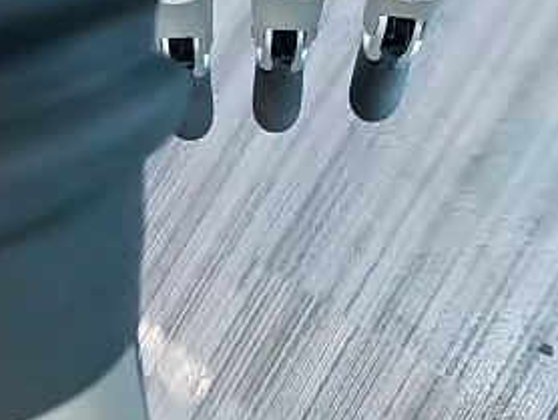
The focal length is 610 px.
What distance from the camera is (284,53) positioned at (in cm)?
17.7

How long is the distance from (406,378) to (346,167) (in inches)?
8.17

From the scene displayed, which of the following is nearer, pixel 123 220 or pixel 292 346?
pixel 123 220

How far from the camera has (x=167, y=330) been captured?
64.4 centimetres

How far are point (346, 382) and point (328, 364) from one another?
0.023 m

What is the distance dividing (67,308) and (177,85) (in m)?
0.026

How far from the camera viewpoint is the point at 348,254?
1.994ft

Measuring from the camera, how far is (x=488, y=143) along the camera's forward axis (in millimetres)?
591

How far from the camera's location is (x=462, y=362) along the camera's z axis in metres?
0.565

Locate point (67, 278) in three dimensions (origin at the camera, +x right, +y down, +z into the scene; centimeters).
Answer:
(-2.1, 0.7, 6.0)

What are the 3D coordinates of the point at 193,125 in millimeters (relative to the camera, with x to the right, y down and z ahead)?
(-27, -26, 190)

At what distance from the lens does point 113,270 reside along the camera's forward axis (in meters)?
0.065

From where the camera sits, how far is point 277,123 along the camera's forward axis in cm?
21.6

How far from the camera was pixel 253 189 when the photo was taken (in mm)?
647

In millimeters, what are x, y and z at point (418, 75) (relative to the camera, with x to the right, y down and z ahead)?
(140, -136, 621)

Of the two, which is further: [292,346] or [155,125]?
[292,346]

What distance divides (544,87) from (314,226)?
0.831ft

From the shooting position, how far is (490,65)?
603 millimetres

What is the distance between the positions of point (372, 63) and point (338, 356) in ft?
1.517

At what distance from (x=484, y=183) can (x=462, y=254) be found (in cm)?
6.9
